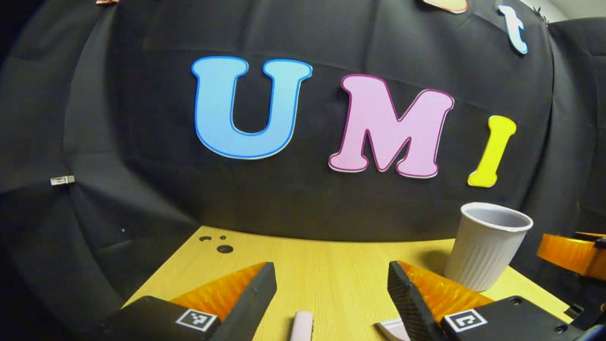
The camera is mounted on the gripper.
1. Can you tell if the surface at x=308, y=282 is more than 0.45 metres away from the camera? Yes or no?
Yes.
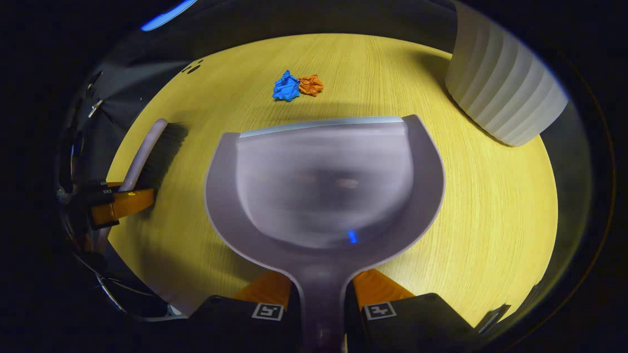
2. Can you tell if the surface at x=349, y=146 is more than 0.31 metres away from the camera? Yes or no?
No.
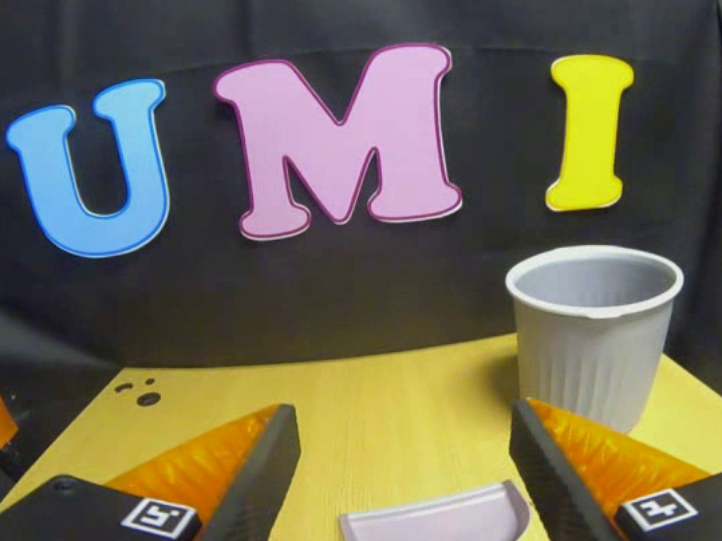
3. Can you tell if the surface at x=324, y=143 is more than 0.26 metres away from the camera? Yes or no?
Yes.
